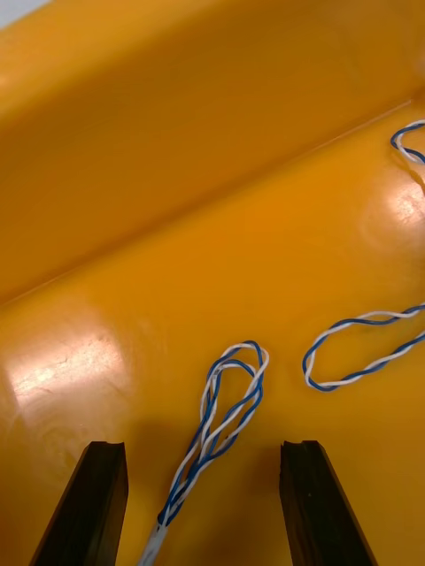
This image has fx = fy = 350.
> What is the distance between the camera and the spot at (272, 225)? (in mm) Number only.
114
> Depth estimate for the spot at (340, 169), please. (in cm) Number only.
11.3
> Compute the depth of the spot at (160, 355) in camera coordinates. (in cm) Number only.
11.4
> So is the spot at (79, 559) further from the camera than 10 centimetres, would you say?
no
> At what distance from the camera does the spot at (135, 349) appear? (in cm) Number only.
11.5
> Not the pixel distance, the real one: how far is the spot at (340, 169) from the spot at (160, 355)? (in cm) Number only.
8.4
